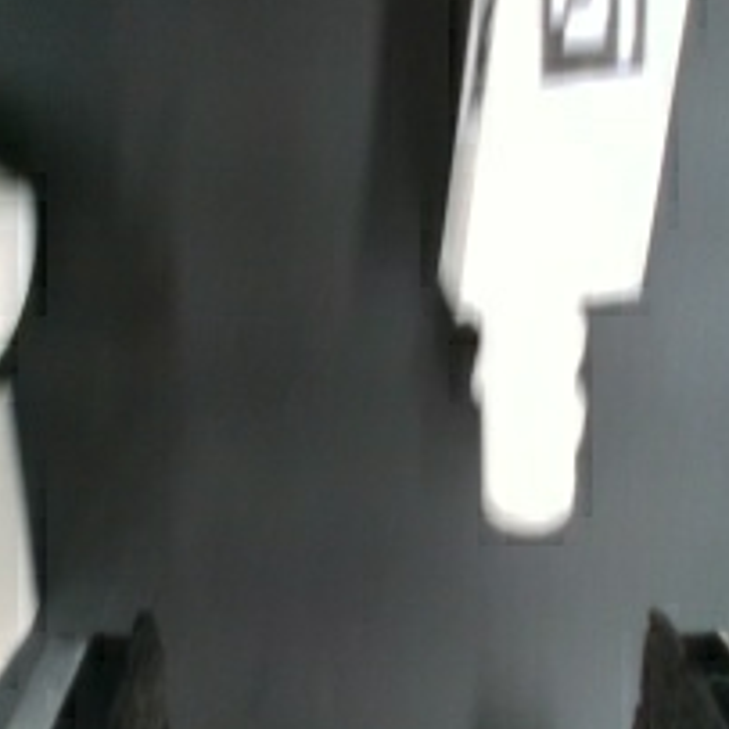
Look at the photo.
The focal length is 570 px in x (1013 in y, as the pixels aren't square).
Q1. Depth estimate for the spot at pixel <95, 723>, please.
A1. The spot at pixel <95, 723> lies at roughly 70 mm from the camera.

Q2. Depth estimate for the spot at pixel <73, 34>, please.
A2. The spot at pixel <73, 34> lies at roughly 141 mm from the camera.

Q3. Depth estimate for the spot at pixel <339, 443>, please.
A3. The spot at pixel <339, 443> lies at roughly 151 mm from the camera.

